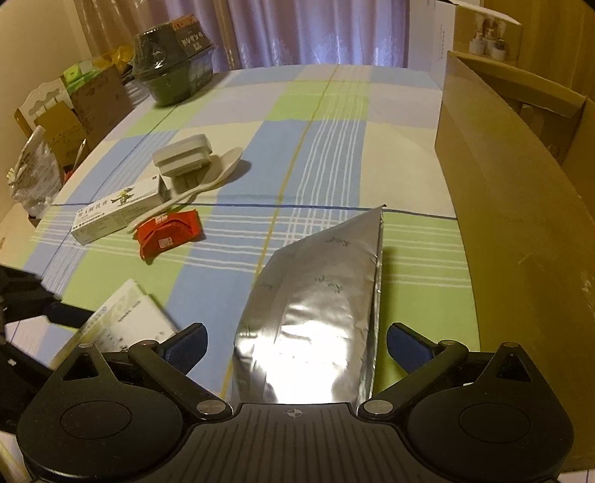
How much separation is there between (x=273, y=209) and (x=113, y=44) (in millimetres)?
1853

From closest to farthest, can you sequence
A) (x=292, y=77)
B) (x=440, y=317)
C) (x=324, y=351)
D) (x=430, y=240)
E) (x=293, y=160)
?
(x=324, y=351), (x=440, y=317), (x=430, y=240), (x=293, y=160), (x=292, y=77)

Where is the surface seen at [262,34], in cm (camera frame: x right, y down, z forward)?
(-16.8, -103.3, 114.0)

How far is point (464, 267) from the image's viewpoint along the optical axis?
0.205 metres

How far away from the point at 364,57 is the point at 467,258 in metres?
1.367

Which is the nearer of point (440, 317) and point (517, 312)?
point (517, 312)

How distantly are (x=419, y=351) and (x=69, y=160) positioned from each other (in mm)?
1351

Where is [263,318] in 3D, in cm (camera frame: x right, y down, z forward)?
(-1.5, 3.3, 12.0)

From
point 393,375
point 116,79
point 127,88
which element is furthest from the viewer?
point 127,88

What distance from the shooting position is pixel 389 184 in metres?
0.274

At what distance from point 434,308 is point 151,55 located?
571 millimetres

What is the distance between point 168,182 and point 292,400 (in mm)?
304

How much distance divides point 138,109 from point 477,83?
0.638m

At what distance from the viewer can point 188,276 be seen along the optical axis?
9.03 inches

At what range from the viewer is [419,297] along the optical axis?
19.5 centimetres

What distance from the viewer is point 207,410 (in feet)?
0.175

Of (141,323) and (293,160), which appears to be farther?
(293,160)

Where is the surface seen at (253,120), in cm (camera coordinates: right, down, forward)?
(-6.4, -17.8, 39.2)

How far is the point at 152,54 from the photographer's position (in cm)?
38.9

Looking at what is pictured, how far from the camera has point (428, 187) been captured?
0.267 m

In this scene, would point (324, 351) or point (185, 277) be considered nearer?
point (324, 351)

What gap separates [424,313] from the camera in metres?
0.186

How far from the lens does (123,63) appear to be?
3.462 ft
